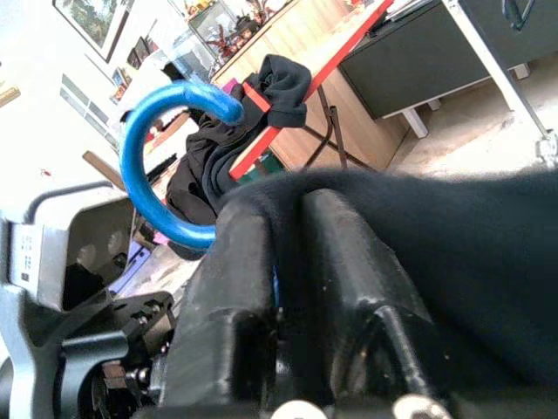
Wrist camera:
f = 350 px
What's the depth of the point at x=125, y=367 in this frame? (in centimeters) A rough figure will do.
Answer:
13 centimeters
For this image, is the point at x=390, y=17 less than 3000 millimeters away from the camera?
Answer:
yes
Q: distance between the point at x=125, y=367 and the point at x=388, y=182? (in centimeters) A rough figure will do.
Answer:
11 centimeters
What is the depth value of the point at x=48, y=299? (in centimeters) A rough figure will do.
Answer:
12 centimeters
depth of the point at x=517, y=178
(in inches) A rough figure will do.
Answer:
4 inches
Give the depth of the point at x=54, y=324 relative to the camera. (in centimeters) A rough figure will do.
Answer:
13 centimeters
